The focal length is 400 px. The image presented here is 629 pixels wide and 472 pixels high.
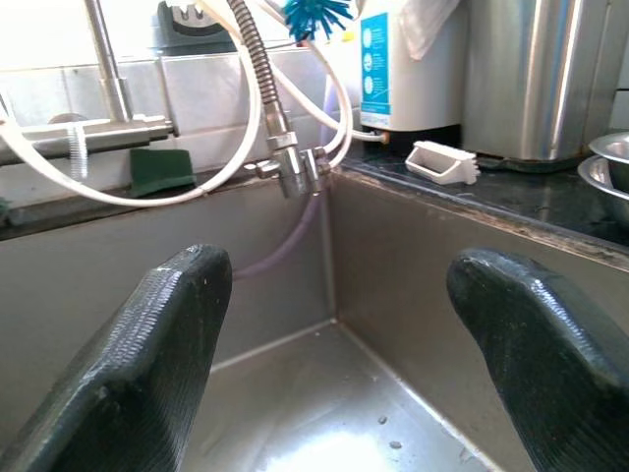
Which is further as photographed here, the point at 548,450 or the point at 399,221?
the point at 399,221

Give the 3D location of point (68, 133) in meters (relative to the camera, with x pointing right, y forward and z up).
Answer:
(-0.216, 0.337, 0.087)

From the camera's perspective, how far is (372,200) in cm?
38.4

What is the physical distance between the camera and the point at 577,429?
6.1 cm

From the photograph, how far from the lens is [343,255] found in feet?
1.519

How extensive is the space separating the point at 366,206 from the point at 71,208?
0.281 metres

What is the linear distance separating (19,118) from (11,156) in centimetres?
5.3

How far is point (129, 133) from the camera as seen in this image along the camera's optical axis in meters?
0.360

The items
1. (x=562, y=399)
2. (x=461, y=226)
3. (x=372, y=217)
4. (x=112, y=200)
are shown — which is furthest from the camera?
(x=372, y=217)

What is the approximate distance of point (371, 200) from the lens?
15.18 inches

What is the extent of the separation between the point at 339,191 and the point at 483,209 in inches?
7.19

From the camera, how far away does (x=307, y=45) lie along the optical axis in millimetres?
335

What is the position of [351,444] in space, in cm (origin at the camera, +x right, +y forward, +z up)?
(3.1, 37.0, -19.9)

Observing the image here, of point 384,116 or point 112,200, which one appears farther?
point 384,116

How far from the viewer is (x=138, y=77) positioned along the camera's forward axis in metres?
0.374

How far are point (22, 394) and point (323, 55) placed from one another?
0.420m

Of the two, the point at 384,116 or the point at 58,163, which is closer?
the point at 58,163

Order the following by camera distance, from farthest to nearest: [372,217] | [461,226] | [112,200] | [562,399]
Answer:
[372,217] → [112,200] → [461,226] → [562,399]

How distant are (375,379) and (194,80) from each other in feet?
1.237

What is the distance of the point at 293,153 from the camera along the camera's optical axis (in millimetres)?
309

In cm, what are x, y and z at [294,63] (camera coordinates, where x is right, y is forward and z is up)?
(-2.7, 44.8, 19.5)

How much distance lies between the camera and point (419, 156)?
0.372 m

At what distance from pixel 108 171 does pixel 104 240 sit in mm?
76
